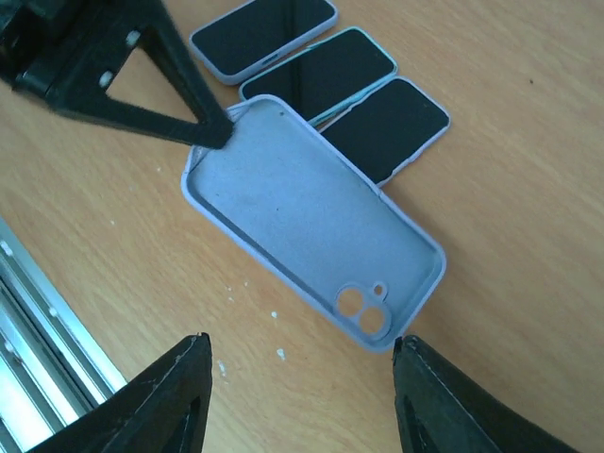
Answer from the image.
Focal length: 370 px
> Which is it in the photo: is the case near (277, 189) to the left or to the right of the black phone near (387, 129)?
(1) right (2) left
2
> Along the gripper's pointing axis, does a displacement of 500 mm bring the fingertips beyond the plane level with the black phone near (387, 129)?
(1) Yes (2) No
1
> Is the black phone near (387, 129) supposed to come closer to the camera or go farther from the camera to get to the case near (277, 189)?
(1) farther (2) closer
2
